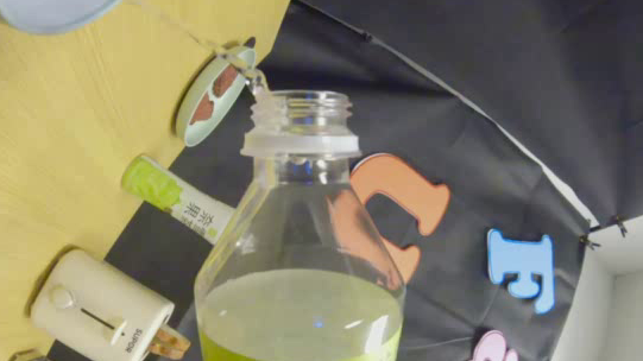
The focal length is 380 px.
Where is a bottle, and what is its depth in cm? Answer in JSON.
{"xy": [301, 284], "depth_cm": 9.5}
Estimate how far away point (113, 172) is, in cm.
59.3
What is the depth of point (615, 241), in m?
1.163
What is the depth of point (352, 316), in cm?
9.4
